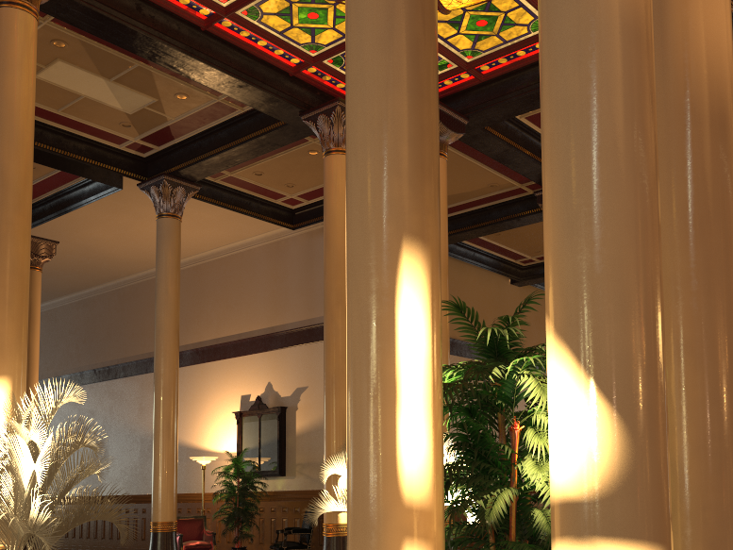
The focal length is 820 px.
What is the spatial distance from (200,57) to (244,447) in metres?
8.43

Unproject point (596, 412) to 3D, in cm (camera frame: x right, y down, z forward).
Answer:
(65, 38, 225)

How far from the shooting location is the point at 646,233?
2393 millimetres

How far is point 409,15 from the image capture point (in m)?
3.16

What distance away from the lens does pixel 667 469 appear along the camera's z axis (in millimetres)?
2264

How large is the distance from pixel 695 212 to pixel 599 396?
3.67ft

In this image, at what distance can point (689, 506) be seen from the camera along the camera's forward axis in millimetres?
2802

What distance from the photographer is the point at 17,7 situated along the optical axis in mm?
7426

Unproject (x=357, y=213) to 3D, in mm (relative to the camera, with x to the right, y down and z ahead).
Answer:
(-36, -213, 3027)

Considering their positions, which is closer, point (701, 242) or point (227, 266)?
point (701, 242)

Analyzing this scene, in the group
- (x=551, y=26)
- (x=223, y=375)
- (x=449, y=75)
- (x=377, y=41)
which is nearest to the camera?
(x=551, y=26)

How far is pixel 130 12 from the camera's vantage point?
8.75 m

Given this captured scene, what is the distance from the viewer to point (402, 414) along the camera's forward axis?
2779mm

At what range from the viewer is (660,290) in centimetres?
240

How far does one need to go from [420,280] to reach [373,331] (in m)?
0.25

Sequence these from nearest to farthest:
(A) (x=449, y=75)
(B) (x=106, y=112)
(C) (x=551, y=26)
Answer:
(C) (x=551, y=26)
(A) (x=449, y=75)
(B) (x=106, y=112)

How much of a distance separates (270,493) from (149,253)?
19.2 feet

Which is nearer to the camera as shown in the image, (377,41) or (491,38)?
(377,41)

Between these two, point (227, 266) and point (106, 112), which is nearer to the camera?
point (106, 112)

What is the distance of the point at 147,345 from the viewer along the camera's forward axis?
1852 cm

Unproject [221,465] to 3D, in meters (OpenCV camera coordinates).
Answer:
(-2.86, 3.78, 16.15)

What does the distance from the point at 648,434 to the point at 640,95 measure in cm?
100

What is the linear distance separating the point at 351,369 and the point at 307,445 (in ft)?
39.8
